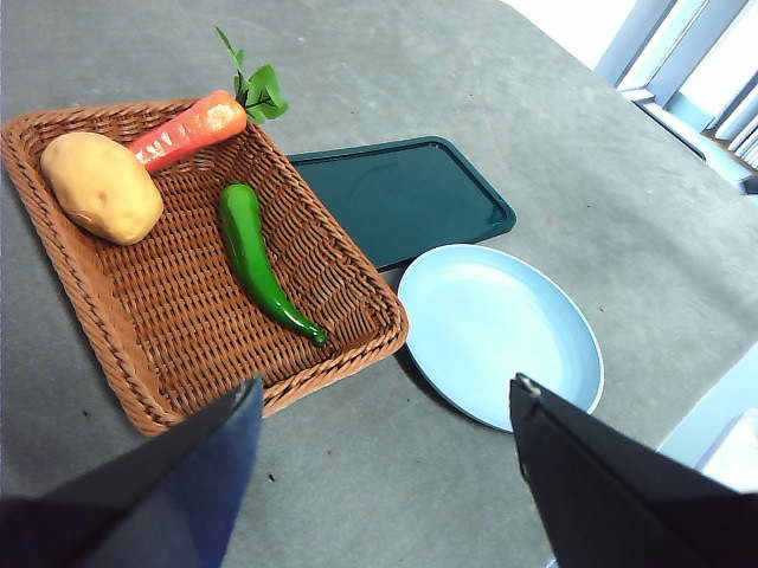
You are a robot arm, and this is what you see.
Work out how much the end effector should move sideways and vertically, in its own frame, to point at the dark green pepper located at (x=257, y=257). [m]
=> 0.100 metres left, 0.053 metres down
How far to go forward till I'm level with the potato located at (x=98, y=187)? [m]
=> 0.254 metres
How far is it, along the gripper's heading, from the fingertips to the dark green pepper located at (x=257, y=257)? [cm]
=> 27.9 centimetres
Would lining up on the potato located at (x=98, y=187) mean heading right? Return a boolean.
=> false
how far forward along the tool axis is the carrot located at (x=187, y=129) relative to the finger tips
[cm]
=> 33.6 centimetres
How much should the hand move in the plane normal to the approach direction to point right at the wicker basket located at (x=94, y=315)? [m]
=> 0.170 metres left, 0.054 metres down
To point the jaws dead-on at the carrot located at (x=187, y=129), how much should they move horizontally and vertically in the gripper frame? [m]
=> 0.161 metres left, 0.037 metres up
